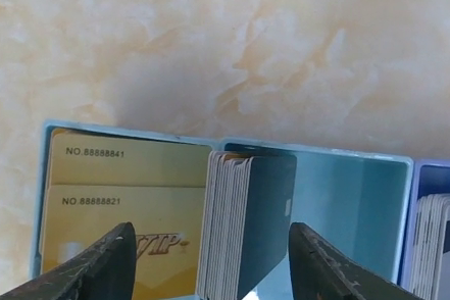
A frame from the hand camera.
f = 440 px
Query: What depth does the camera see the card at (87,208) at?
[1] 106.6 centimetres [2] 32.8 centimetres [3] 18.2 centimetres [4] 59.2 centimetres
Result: [3]
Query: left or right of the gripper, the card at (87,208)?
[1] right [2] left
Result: [2]
